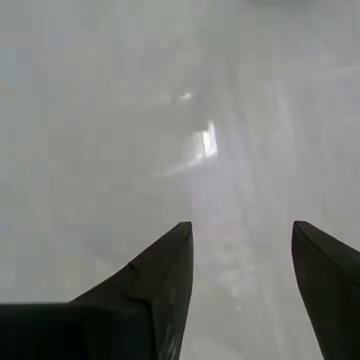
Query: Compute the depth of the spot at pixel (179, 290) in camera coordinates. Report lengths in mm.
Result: 84
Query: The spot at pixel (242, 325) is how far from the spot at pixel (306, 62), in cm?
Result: 19.8
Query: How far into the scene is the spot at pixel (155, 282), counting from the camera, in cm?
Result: 6.6
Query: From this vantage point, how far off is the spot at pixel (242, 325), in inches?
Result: 8.9
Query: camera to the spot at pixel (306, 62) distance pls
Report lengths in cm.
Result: 23.1
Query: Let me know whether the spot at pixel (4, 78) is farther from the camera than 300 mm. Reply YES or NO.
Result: NO
